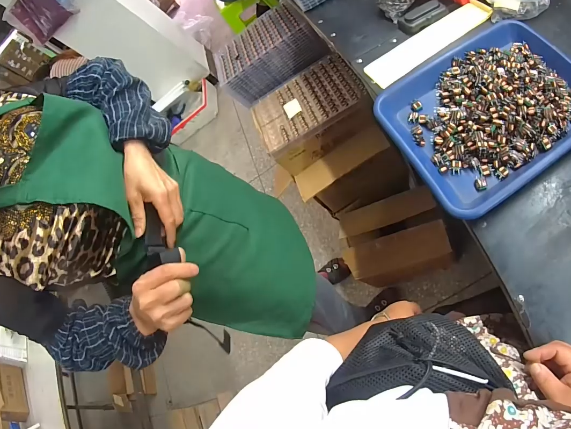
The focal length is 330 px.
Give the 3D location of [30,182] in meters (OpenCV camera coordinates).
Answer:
(-0.307, -0.042, 0.306)

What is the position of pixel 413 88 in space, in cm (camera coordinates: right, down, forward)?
(20.5, -20.8, 48.2)

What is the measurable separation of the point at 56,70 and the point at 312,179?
82.50 inches

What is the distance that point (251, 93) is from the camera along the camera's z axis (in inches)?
40.06

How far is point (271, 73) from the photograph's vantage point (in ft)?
3.21

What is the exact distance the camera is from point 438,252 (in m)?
0.83

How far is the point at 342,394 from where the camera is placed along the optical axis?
29.7 centimetres

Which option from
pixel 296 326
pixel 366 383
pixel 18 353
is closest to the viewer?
pixel 366 383

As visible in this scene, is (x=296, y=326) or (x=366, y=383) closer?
(x=366, y=383)

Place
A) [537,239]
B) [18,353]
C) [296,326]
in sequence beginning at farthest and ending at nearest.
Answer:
[18,353], [296,326], [537,239]

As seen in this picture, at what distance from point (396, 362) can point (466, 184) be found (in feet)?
0.85

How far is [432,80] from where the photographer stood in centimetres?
47.3

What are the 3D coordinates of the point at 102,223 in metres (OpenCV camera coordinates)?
(-0.230, 0.009, 0.368)

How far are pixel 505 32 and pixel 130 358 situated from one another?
29.93 inches

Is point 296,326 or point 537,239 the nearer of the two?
point 537,239

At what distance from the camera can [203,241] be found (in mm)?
478

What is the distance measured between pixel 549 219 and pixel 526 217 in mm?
36

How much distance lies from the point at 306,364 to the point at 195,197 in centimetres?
27.5

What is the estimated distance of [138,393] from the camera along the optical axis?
1.38 meters

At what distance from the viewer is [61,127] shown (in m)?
0.34

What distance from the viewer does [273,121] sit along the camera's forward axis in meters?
0.92

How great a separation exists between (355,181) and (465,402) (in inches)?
36.40
